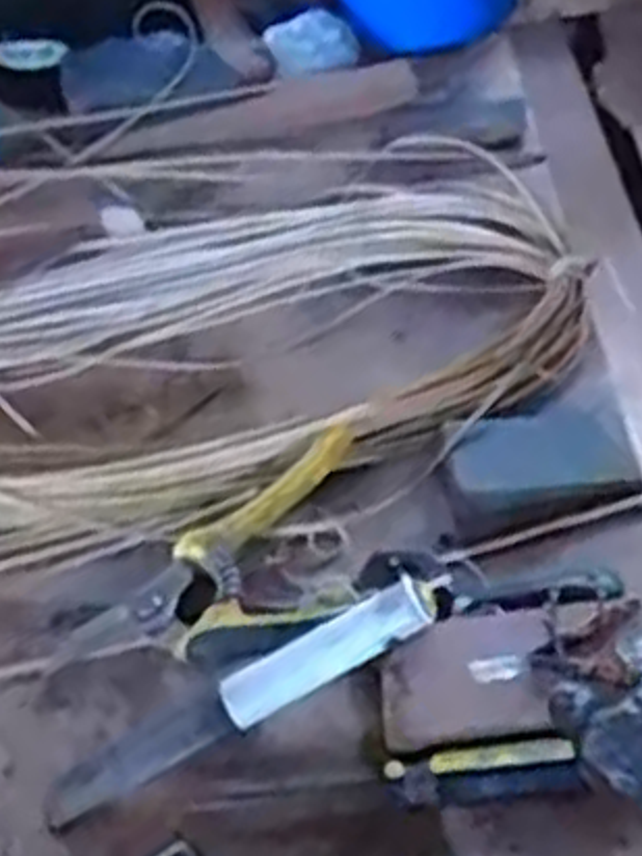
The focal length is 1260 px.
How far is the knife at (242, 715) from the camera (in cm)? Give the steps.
Edge pixels: (47, 808), (436, 594)
True span across the view ≈ 19.4 cm
Apparent span = √((436 - 47)² + (808 - 594)²) = 444 px
Distance = focal length × true span / apparent span = 1260 × 19.4 / 444 = 55.1 cm
